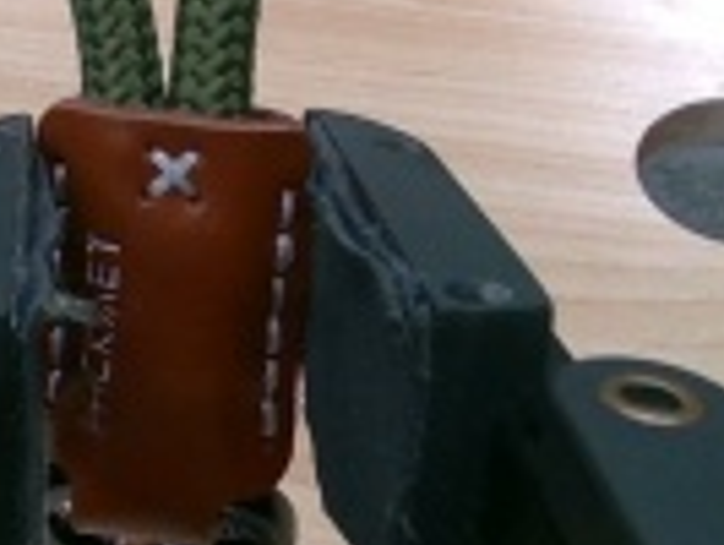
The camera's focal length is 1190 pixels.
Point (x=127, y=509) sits 3.8 inches from the camera.
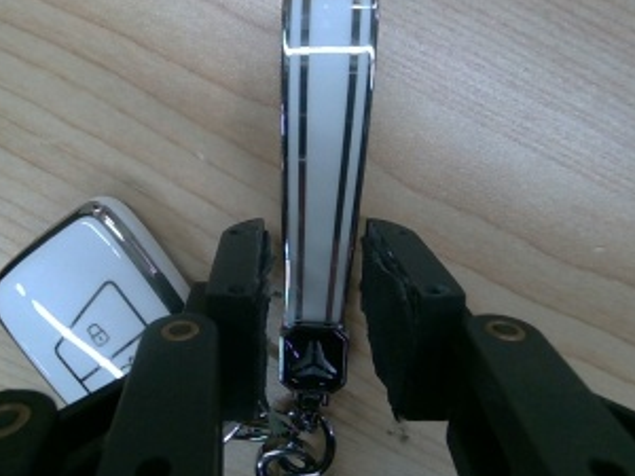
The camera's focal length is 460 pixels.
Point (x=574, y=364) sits 4.8 inches from the camera.
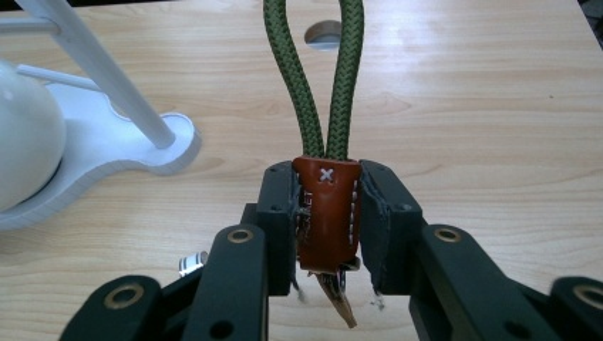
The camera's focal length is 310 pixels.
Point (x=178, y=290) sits 2.6 inches from the camera.
